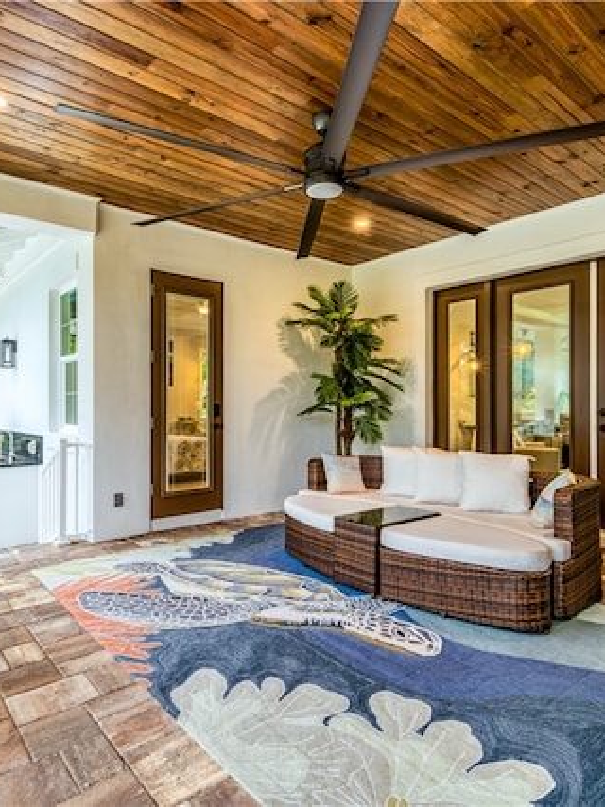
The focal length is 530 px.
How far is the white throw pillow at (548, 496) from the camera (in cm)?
317.8
